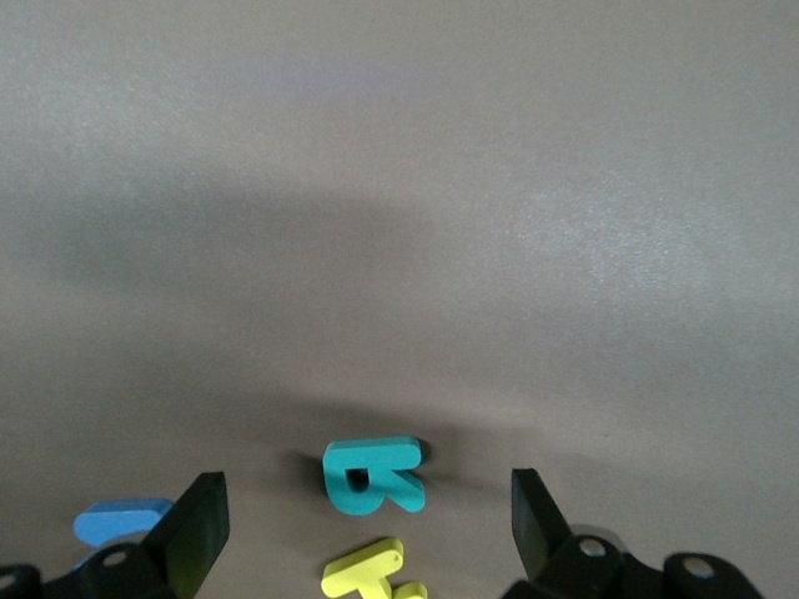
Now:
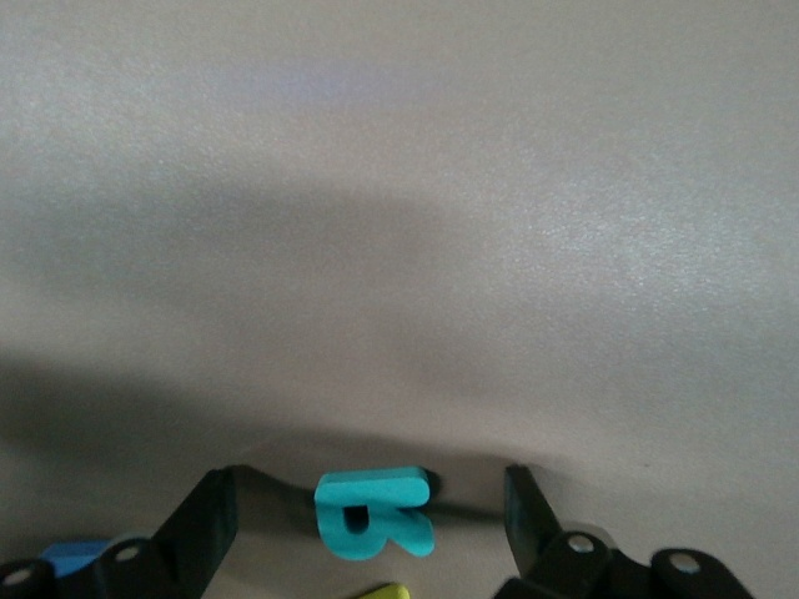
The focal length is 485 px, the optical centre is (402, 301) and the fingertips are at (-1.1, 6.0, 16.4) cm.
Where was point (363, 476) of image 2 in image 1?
[364, 443]
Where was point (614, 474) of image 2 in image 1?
[580, 444]
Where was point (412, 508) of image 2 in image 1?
[406, 471]
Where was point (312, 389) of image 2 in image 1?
[320, 369]
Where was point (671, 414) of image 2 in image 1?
[627, 392]
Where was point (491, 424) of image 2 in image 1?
[474, 400]
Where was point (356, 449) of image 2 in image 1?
[356, 419]
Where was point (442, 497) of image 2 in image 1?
[432, 462]
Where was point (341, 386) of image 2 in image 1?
[345, 366]
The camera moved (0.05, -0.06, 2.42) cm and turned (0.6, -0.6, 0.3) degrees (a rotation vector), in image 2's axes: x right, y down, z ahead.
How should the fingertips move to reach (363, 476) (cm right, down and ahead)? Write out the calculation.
In image 1: (364, 443)
Lens distortion: small
With the camera's turn undone = (364, 443) rotated by (-0.6, 0.6, -0.3) degrees = (370, 449)
Disparity in y = 449 − 476 = -27 px
Pixels from centre = 449 − 301 = 148 px
Depth = (focal length × move down − pixels from centre × move ahead) / disparity = (485 × (-0.06) − 148 × 2.42) / (-27) = (-29.1 − 358.16) / (-27) = -387.26 / (-27) = 14.3 cm
Right of the camera = (x − centre x) × depth / focal length = (363 − 402) × 14.3 / 485 = -1.1 cm
Down from the camera = (y − centre y) × depth / focal length = (476 − 301) × 14.3 / 485 = 5.2 cm
From the fingertips = (right, down, depth) − fingertips = (-1.1, 5.2, 14.3) − (-1.1, 6.0, 16.4) = (0.0, -0.8, -2.1) cm
If I closed now, would that point be between the fingertips? maybe
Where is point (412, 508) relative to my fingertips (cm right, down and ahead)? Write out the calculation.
In image 1: (406, 471)
Lens distortion: small
With the camera's turn undone = (406, 471) rotated by (-0.6, 0.6, -0.3) degrees = (412, 477)
Disparity in y = 477 − 508 = -31 px
Pixels from centre = 477 − 301 = 176 px
Depth = (focal length × move down − pixels from centre × move ahead) / disparity = (485 × (-0.06) − 176 × 2.42) / (-31) = (-29.1 − 425.92) / (-31) = -455.02 / (-31) = 14.7 cm
Right of the camera = (x − centre x) × depth / focal length = (412 − 402) × 14.7 / 485 = 0.3 cm
Down from the camera = (y − centre y) × depth / focal length = (508 − 301) × 14.7 / 485 = 6.3 cm
From the fingertips = (right, down, depth) − fingertips = (0.3, 6.3, 14.7) − (-1.1, 6.0, 16.4) = (1.4, 0.3, -1.7) cm
If I closed now, would that point be between the fingertips? yes
